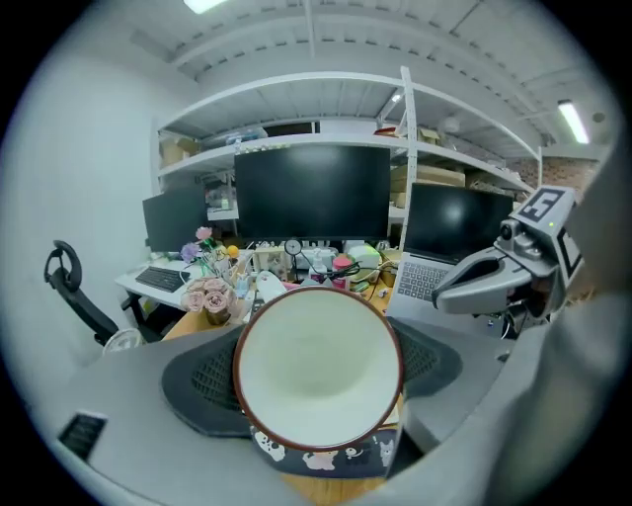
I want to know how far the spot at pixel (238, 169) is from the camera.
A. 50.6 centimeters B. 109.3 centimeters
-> A.
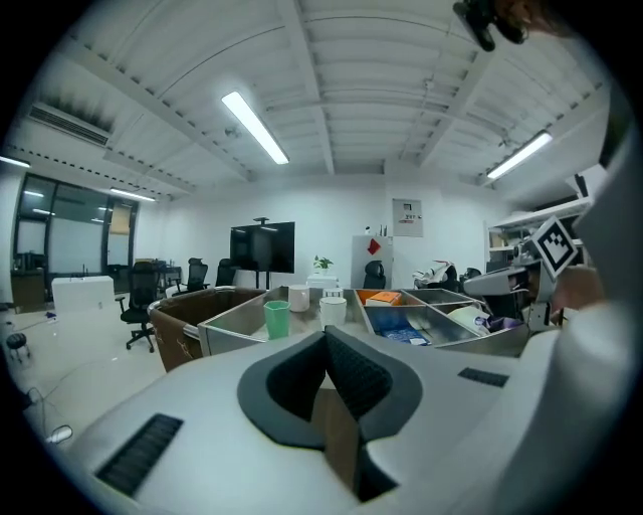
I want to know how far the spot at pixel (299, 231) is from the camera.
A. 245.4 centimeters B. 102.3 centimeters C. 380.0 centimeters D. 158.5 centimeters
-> A.
